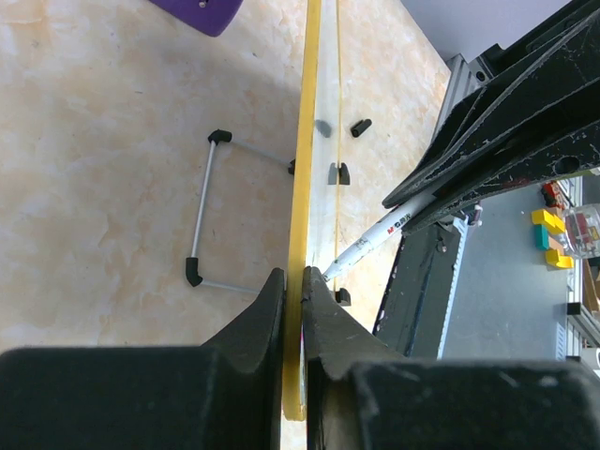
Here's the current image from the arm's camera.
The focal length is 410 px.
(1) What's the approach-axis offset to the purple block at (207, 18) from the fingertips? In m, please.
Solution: That'd be 0.34 metres.
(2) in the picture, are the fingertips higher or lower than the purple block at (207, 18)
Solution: The fingertips are lower in the picture.
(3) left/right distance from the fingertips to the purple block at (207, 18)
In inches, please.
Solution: Roughly 4 inches to the left for the purple block at (207, 18).
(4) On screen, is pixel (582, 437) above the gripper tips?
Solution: No.
